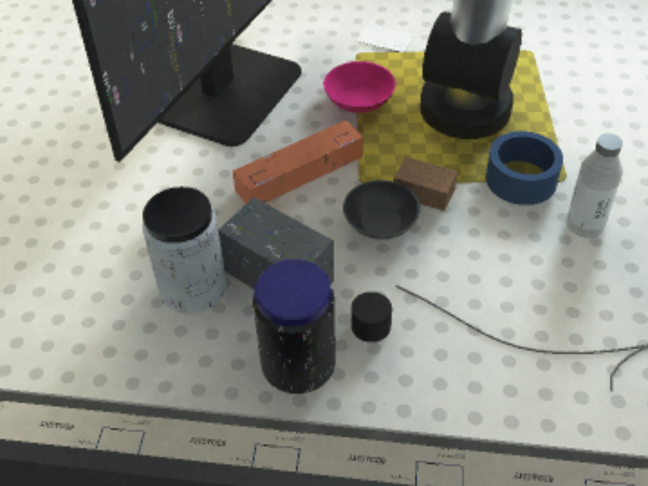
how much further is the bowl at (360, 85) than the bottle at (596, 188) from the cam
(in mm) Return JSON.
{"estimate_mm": 273}
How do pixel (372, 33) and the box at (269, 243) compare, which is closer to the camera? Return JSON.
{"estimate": "box at (269, 243)"}
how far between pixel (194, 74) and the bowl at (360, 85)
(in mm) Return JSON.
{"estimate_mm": 275}
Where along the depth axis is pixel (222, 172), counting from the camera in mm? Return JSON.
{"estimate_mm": 1237}
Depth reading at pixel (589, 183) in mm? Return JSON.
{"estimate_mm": 1076}
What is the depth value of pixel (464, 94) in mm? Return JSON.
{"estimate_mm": 1239}
